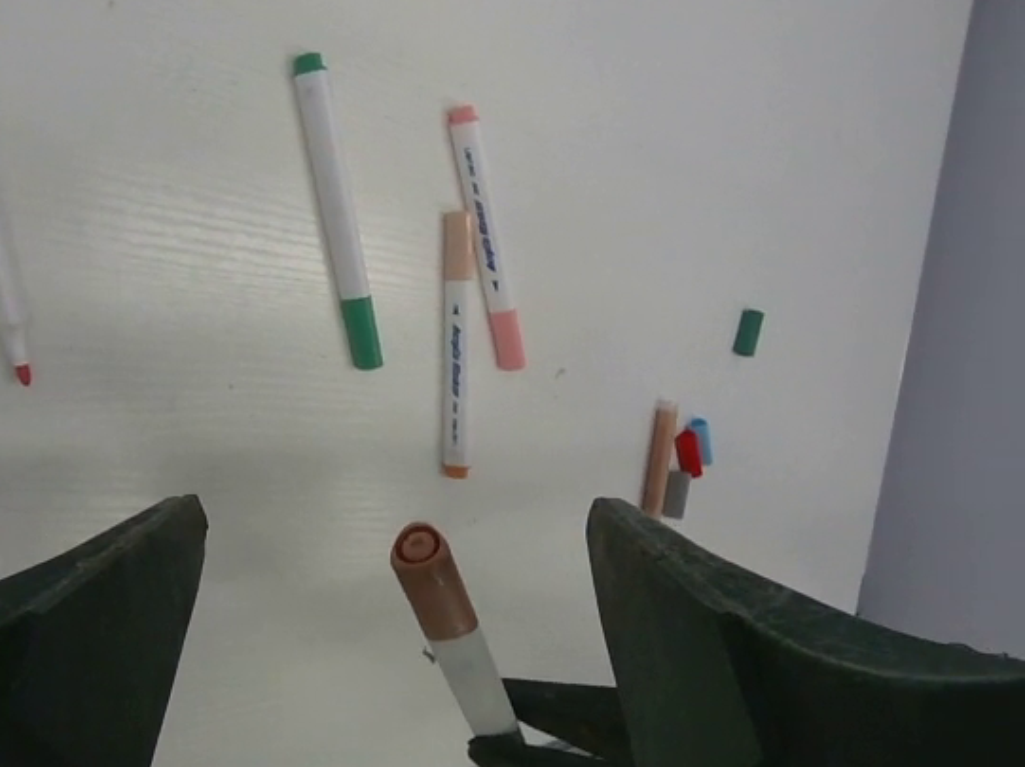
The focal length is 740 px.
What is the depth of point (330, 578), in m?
0.32
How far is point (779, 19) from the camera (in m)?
0.46
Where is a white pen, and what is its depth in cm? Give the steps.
Position in the image: (459, 224)
Endpoints: (456, 478), (458, 211)
Apparent size = √((458 - 456)² + (478 - 211)²) = 267 px
Physical size ≈ 12.2 cm
Distance = focal length · physical size / apparent size = 740 · 12.2 / 267 = 33.8 cm
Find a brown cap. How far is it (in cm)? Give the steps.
Position in the image: (421, 559)
Endpoints: (404, 593), (457, 571)
Apparent size = √((457 - 404)² + (593 - 571)²) = 57 px
Physical size ≈ 1.2 cm
Distance = focal length · physical size / apparent size = 740 · 1.2 / 57 = 15.6 cm
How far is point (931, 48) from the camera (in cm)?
60.5
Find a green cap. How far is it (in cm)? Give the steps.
Position in the image: (357, 309)
Endpoints: (355, 299), (368, 368)
Apparent size = √((368 - 355)² + (368 - 299)²) = 70 px
Physical size ≈ 2.9 cm
Distance = focal length · physical size / apparent size = 740 · 2.9 / 70 = 30.7 cm
